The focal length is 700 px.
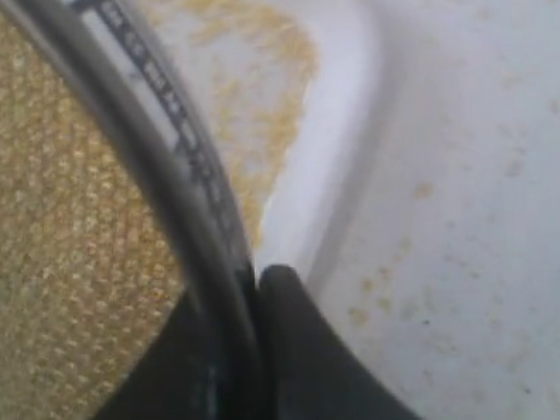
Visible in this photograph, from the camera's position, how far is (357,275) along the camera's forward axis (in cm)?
20.6

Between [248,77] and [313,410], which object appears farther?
[248,77]

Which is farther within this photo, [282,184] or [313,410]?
[282,184]

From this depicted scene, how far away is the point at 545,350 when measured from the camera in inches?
8.21

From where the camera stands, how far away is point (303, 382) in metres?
0.083

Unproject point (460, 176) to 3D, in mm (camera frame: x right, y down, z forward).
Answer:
(50, -10, 198)

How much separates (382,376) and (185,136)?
14.8 centimetres

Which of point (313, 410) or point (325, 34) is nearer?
point (313, 410)

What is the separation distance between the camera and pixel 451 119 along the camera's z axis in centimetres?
19.5

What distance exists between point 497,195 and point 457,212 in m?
0.012

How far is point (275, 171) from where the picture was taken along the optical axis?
191mm

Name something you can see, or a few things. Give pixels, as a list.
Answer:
- sieve (133, 74)

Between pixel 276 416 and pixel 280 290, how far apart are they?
0.031 m

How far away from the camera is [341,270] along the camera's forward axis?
0.205 meters

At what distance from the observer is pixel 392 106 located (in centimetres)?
19.4

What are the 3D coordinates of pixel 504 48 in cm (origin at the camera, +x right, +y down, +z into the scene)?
(6.0, -4.4, 19.0)

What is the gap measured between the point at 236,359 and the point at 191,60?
114 millimetres

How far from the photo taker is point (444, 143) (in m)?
0.196
